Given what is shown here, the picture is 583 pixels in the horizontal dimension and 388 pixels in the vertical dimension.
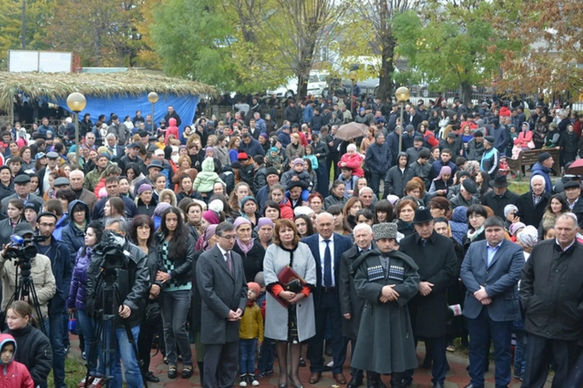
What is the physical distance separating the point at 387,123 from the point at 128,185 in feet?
61.5

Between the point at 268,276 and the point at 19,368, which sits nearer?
the point at 19,368

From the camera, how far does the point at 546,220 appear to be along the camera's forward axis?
989cm

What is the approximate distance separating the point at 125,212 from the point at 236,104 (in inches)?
1089

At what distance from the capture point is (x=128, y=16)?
53062mm

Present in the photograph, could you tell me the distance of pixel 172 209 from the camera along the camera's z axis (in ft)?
28.7

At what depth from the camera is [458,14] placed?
3278cm

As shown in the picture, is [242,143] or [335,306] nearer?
[335,306]

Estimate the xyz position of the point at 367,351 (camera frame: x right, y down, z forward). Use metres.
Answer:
(0.74, 1.53, 8.01)

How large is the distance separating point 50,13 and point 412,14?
3377 cm

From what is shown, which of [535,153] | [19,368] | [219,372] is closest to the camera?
[19,368]

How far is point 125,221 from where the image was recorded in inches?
347

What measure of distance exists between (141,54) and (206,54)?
14.0 m

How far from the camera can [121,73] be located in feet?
121

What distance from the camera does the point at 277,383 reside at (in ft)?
28.5

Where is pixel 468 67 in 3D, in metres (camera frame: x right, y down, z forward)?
(7.01, -5.01, 32.75)

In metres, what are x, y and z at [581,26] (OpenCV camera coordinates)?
(8.27, -4.78, 23.58)

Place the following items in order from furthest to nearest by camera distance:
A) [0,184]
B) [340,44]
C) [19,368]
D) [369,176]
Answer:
1. [340,44]
2. [369,176]
3. [0,184]
4. [19,368]

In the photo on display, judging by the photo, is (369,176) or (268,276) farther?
(369,176)

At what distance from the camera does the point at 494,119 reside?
75.3 ft

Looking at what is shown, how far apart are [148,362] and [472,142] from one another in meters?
10.4

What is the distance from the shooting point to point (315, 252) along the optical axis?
8820mm

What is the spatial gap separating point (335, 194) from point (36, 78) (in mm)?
22310
